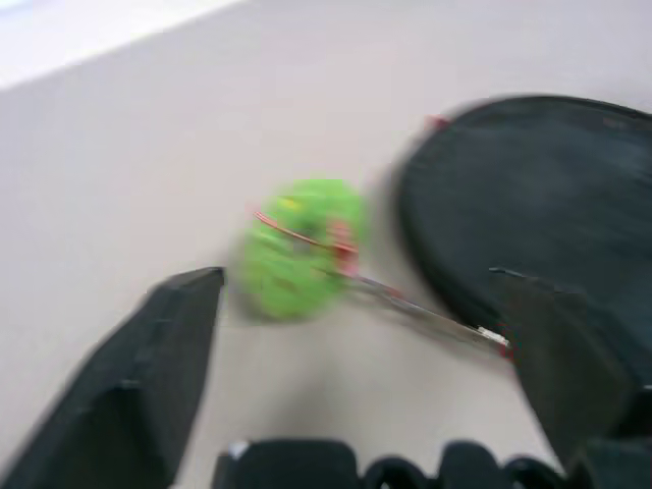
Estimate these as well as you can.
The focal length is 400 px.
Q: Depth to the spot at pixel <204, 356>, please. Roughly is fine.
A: 9 cm
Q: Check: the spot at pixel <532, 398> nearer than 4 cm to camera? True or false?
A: false
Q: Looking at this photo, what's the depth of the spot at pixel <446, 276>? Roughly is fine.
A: 16 cm
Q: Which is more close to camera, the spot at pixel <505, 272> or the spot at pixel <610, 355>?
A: the spot at pixel <610, 355>
